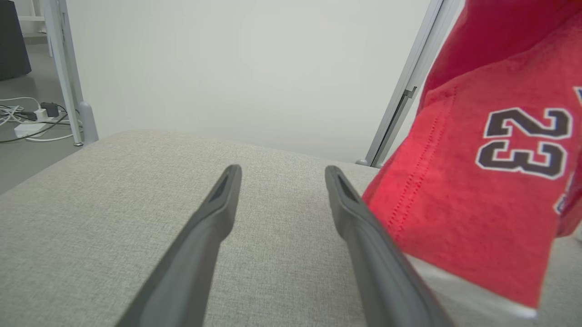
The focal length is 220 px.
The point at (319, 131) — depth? I'd estimate 72.4 centimeters.
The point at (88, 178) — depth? I'd estimate 27.8 centimeters.
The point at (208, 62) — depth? I'd estimate 64.3 centimeters.
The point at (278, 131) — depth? I'd estimate 73.4 centimeters.
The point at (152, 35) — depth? I'd estimate 61.7 centimeters.
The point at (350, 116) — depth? I'd estimate 69.1 centimeters.
